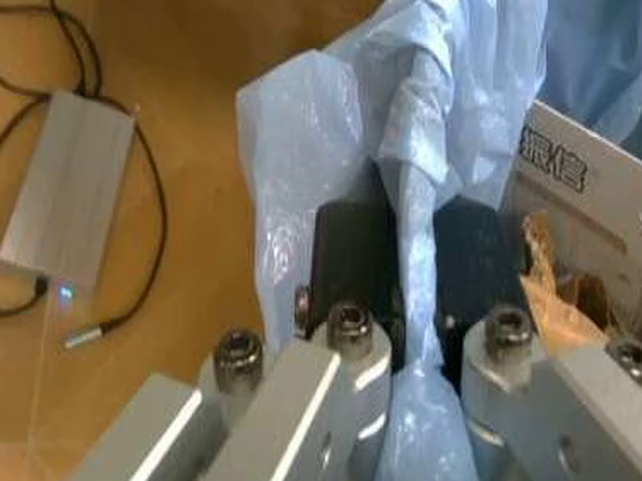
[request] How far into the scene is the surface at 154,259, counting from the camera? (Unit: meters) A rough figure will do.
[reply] 0.93 m
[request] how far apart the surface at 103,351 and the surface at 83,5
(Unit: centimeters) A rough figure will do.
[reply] 51 cm
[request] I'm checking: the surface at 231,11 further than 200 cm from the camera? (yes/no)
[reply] no
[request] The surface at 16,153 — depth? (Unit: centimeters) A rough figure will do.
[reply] 90 cm
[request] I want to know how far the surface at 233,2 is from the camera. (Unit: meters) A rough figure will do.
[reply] 1.21 m
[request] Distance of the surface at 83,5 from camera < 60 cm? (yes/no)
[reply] no
